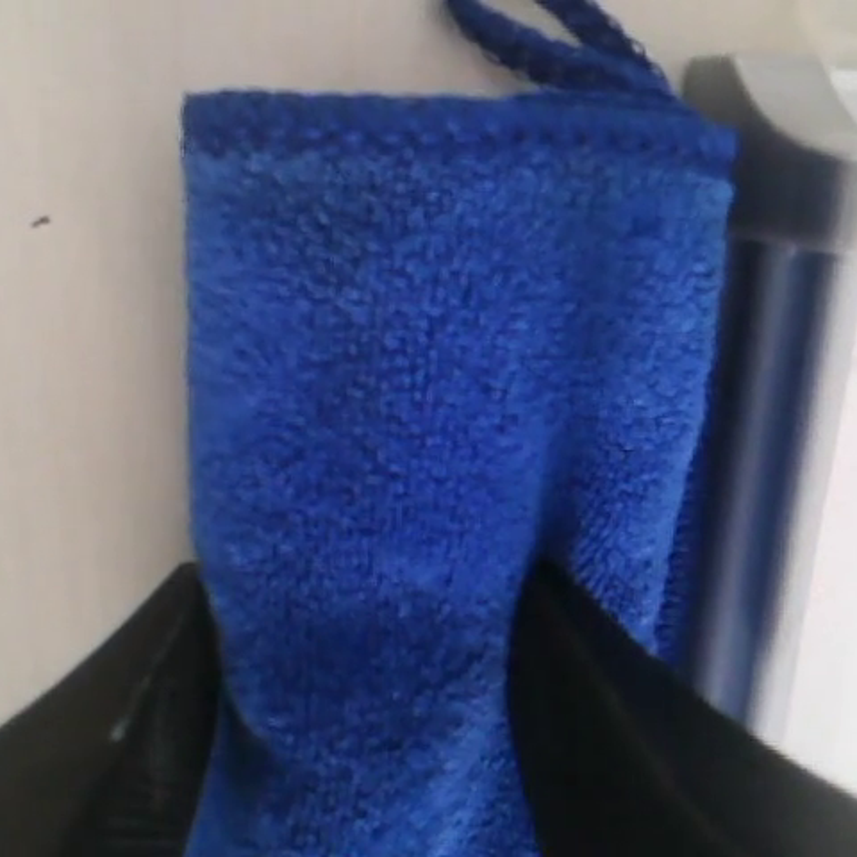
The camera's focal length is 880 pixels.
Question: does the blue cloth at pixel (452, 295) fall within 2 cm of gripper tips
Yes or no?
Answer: no

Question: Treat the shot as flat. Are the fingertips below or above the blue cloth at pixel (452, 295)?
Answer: below

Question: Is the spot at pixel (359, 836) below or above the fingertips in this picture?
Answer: below

